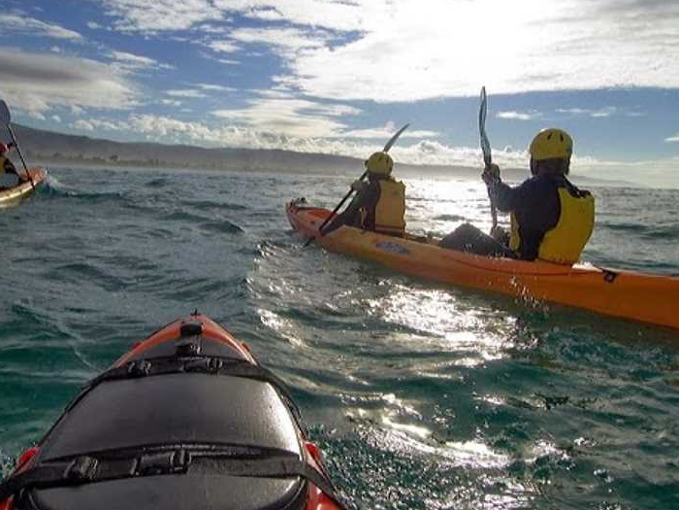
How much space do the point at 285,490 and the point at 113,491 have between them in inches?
24.1

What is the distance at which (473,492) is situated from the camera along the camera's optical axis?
146 inches

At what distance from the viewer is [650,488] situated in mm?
3851

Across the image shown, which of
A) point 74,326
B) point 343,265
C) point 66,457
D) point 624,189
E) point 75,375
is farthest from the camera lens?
point 624,189

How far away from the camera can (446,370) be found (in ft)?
19.3

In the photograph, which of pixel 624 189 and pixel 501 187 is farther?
pixel 624 189

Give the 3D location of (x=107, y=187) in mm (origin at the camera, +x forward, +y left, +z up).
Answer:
(32465, 12220, 3569)

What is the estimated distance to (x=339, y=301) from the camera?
338 inches

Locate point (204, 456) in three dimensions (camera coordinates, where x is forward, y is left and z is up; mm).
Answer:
(2451, 532, -789)

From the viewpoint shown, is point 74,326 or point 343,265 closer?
point 74,326

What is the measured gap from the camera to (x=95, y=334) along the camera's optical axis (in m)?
6.49

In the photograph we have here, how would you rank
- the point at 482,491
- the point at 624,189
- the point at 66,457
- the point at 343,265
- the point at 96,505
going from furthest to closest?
1. the point at 624,189
2. the point at 343,265
3. the point at 482,491
4. the point at 66,457
5. the point at 96,505

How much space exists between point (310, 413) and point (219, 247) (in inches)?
344

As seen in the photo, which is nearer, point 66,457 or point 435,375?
point 66,457

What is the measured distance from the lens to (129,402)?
289 cm

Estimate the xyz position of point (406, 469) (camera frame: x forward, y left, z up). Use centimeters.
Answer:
(397, -42, -134)

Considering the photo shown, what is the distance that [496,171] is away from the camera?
932 centimetres

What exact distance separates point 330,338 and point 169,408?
13.8 ft

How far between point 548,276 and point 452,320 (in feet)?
4.75

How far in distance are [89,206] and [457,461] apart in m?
18.3

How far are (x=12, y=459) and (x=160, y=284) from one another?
541 cm

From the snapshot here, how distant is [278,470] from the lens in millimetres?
2395

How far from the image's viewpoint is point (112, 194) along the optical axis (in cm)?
2423
